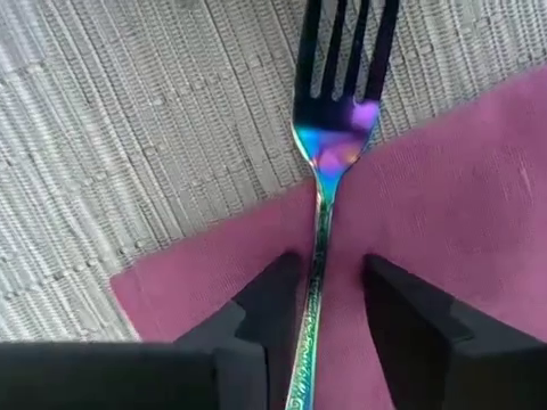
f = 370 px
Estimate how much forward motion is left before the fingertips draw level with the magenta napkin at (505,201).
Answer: 1.5 centimetres
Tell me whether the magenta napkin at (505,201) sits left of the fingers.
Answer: nope
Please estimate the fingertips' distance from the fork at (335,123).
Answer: 4.3 centimetres
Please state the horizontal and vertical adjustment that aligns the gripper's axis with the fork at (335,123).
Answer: left: 0.1 centimetres, up: 4.3 centimetres
